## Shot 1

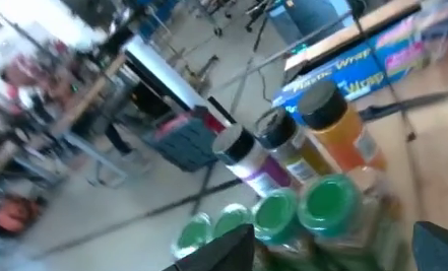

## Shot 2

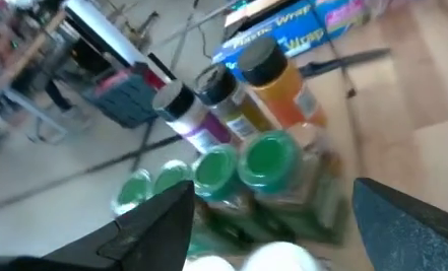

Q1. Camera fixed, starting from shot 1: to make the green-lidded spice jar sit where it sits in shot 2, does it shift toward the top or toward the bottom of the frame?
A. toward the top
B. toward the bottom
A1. A

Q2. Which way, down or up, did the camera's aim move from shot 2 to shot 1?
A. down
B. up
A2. B

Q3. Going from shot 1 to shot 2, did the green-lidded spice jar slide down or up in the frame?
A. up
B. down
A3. A

